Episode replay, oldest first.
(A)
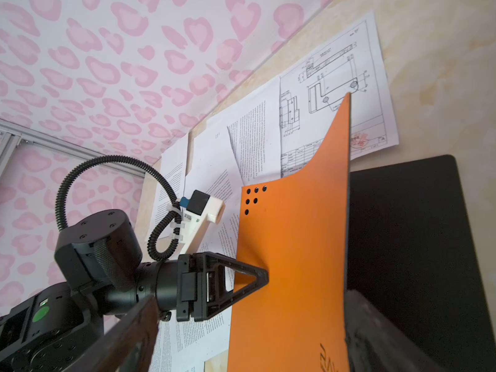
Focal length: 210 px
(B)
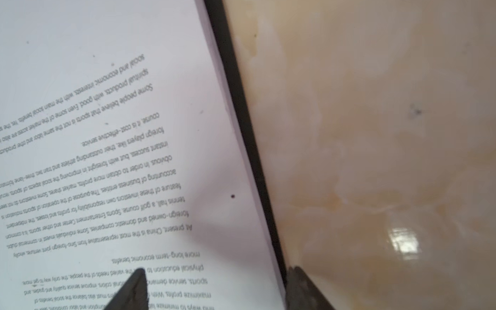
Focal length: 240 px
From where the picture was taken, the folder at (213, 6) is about 9.6 centimeters away.
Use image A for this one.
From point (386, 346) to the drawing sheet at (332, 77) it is 31.8 centimeters.
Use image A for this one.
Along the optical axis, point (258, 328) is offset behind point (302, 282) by 4.7 centimeters.
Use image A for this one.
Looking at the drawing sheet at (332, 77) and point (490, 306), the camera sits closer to point (490, 306).
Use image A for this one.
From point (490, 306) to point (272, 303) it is 17.2 centimeters.
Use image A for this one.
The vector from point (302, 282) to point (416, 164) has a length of 15.6 centimeters.
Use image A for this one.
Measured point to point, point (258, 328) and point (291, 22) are 49.1 centimeters apart.
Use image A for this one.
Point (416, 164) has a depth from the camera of 20.4 centimeters.
